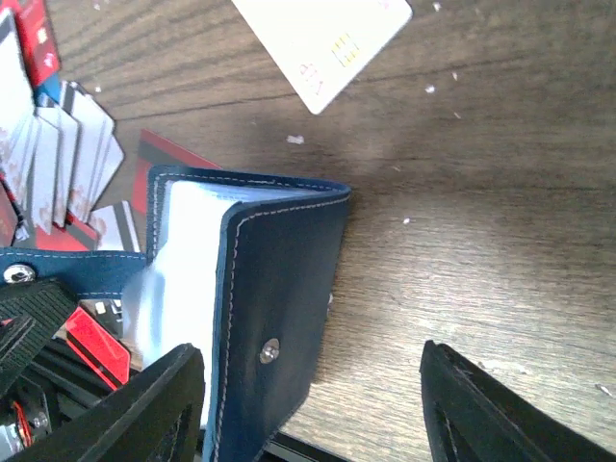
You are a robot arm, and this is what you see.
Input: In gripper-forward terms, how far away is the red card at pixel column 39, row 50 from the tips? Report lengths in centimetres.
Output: 22.7 centimetres.
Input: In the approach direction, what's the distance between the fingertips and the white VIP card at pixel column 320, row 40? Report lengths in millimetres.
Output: 102 millimetres.
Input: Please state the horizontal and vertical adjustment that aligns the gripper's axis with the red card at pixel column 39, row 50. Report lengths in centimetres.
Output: Left 19.8 centimetres / up 7.6 centimetres.
